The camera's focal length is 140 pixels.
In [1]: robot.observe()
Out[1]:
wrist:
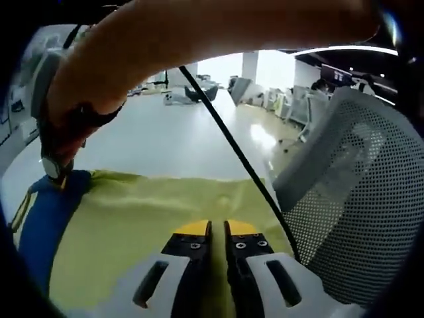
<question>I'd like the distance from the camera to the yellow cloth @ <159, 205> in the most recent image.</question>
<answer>Roughly 13.3cm from the viewpoint.</answer>
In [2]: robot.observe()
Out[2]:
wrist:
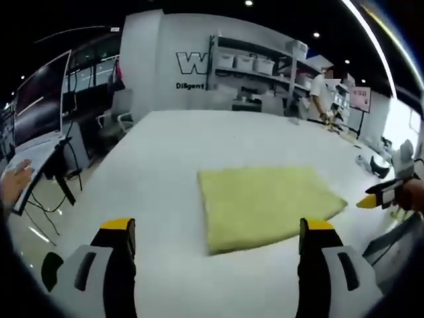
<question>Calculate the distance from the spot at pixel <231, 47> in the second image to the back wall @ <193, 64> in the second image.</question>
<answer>Estimated: 84.1cm.</answer>
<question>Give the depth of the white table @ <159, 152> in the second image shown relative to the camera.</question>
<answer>It's roughly 42.7cm from the lens.</answer>
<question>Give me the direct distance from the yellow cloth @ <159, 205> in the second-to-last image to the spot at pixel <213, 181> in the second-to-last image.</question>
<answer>That's roughly 7.1cm.</answer>
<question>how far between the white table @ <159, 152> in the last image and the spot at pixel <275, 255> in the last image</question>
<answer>About 41.4cm apart.</answer>
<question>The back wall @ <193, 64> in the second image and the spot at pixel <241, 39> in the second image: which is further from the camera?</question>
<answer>The more distant is the back wall @ <193, 64> in the second image.</answer>
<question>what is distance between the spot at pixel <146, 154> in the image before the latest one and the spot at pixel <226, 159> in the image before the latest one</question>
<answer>~13.5cm</answer>
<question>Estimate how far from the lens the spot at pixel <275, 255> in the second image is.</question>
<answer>It's roughly 16.8cm from the lens.</answer>
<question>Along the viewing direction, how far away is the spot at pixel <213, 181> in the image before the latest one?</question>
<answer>Roughly 17.2cm from the viewpoint.</answer>
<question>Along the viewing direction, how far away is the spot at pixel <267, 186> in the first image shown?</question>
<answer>17.1cm.</answer>
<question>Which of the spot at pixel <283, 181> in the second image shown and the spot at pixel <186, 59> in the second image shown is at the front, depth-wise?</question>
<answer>The spot at pixel <283, 181> in the second image shown is closer.</answer>
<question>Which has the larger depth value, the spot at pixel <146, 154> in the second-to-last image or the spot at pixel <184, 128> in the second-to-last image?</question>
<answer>the spot at pixel <184, 128> in the second-to-last image</answer>
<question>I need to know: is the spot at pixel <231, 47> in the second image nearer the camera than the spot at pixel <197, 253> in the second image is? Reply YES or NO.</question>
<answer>NO.</answer>
